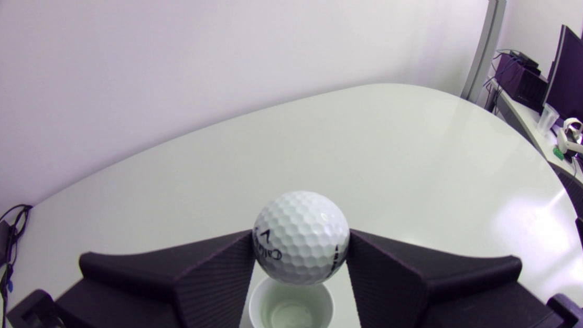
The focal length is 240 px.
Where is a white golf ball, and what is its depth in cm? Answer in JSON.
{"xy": [302, 237], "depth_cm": 10.8}
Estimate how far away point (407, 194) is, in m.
0.42
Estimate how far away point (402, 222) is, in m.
0.37
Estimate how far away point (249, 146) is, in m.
0.50
